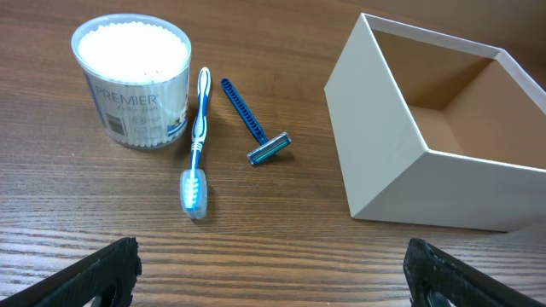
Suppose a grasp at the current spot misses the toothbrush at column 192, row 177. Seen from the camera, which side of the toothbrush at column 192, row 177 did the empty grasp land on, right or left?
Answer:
Right.
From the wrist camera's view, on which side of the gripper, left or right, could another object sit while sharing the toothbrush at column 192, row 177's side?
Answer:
Left.
